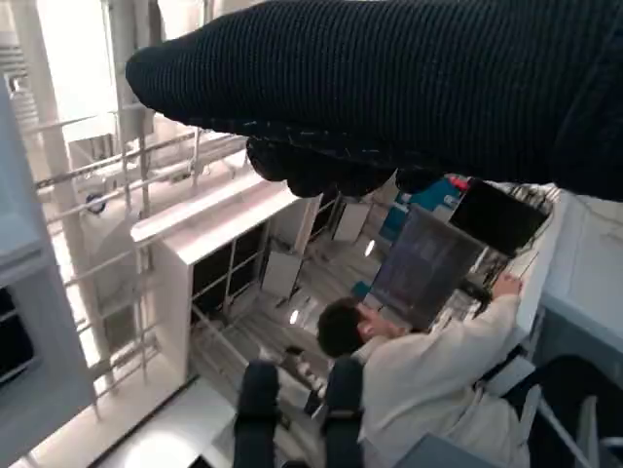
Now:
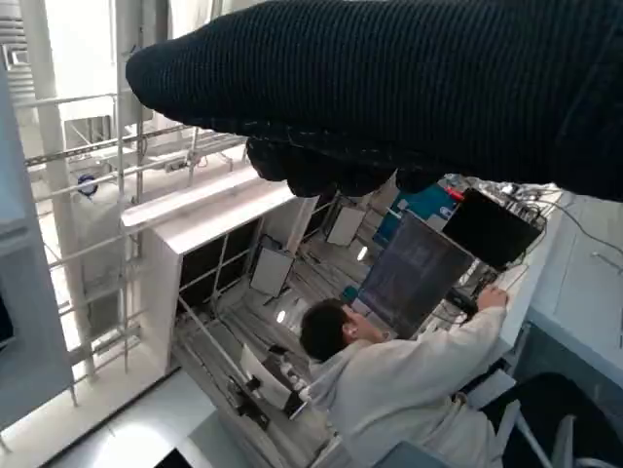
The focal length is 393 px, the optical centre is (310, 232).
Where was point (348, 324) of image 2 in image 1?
[364, 322]
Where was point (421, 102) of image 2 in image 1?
on the gripper
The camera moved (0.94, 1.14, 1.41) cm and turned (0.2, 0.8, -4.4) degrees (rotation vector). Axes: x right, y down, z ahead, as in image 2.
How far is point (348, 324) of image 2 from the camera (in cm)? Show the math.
Match in image 1: (364, 322)
Lens distortion: small
Corrected for the turn = (364, 322) rotated by (-0.2, -0.8, 4.4) degrees = (351, 327)
Disparity in x = 351 − 348 = 3 px, too small to triangulate
Depth by eye ≈ 115.9 cm
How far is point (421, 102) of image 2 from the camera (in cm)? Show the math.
Match in image 1: it moves with the camera, so can't triangulate
Depth by eye ≈ 6.5 cm
